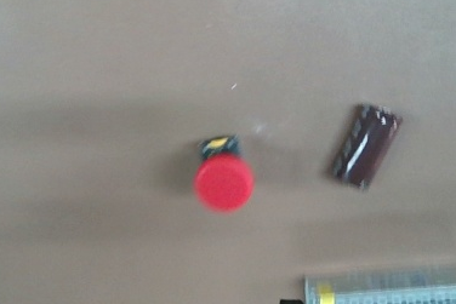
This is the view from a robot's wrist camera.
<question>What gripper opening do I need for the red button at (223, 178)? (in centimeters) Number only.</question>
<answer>3.8</answer>
